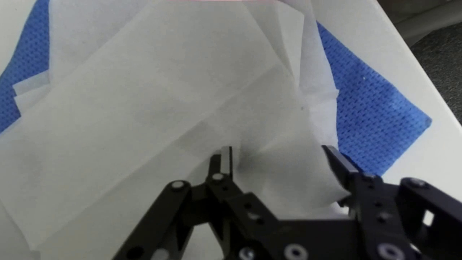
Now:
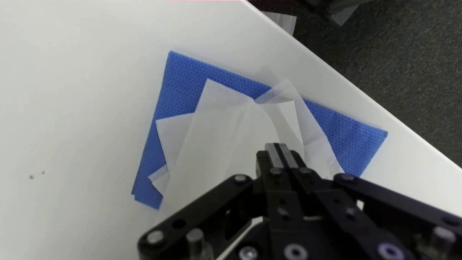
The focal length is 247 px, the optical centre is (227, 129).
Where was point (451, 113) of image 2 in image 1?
hidden
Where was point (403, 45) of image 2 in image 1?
hidden
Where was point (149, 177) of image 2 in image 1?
[15, 86]
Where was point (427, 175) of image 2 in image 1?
out of view
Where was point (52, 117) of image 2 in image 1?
out of view
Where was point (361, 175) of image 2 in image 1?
hidden
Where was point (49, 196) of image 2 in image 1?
out of view
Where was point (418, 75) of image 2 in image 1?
hidden
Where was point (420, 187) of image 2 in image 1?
hidden
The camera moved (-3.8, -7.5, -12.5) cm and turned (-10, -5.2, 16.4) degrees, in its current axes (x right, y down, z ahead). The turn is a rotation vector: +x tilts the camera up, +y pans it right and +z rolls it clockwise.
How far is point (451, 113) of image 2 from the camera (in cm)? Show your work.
Match in image 1: hidden, so can't triangulate
Depth ~ 117.9 cm
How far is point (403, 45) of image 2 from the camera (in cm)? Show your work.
Match in image 1: hidden, so can't triangulate
Depth ~ 108.5 cm
